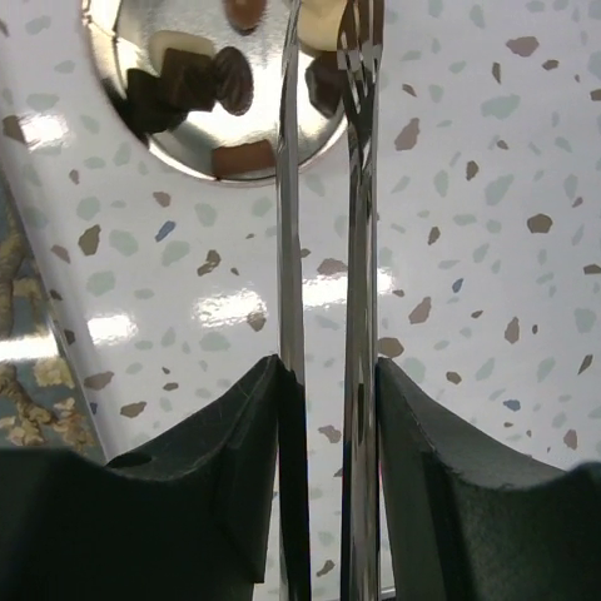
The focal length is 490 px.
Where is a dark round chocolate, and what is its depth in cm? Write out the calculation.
Position in the image: (231, 65)
Edges: (216, 82), (252, 79)
Size in pixels = √((252 − 216)² + (82 − 79)²) = 36 px
True size ≈ 2.0 cm
Distance from the camera = focal length × true size ÷ size in pixels = 490 × 2.0 ÷ 36 = 27.2 cm
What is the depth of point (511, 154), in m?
0.326
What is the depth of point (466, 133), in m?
0.317
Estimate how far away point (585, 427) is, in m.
0.407
